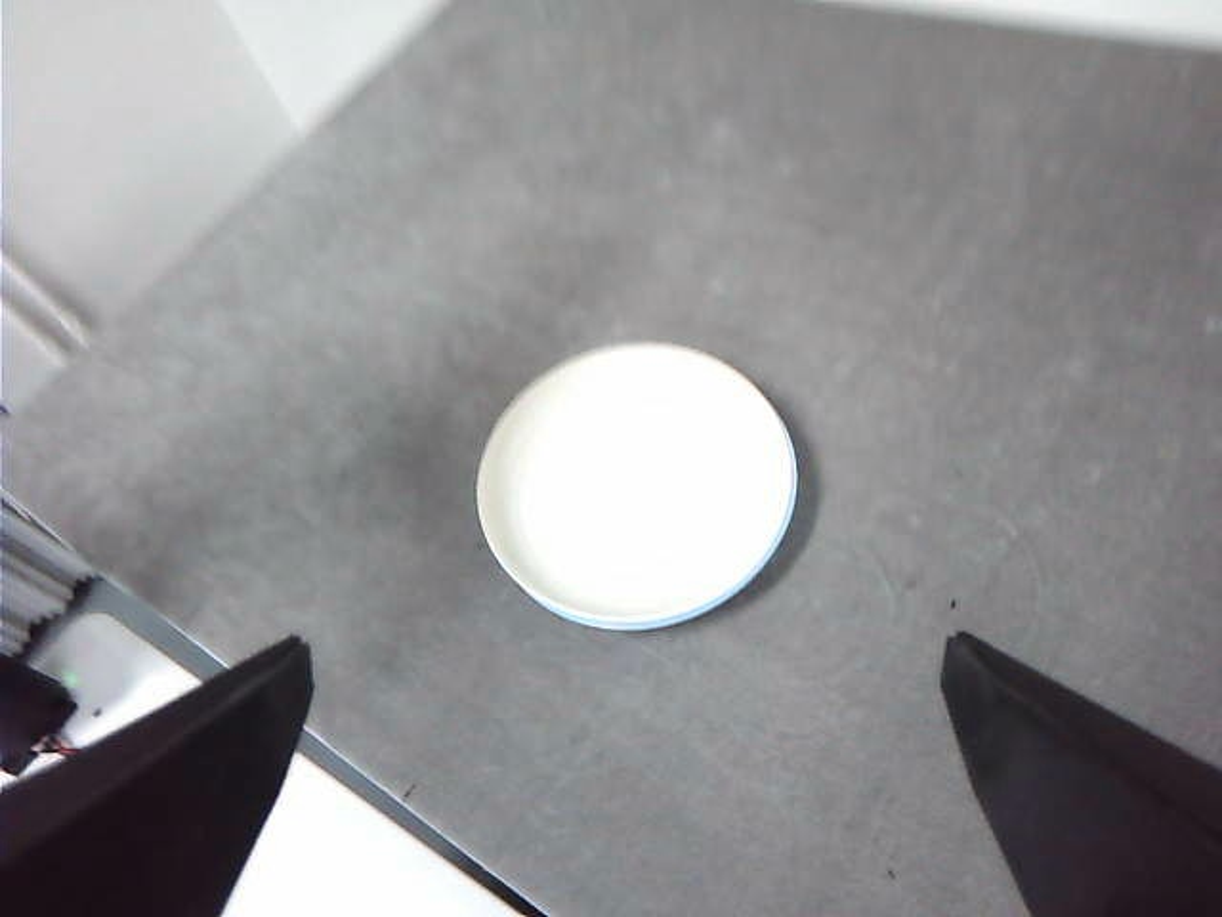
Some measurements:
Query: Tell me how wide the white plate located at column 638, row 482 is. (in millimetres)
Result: The white plate located at column 638, row 482: about 200 mm.
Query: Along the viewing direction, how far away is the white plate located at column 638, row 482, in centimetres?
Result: Approximately 56.6 cm.
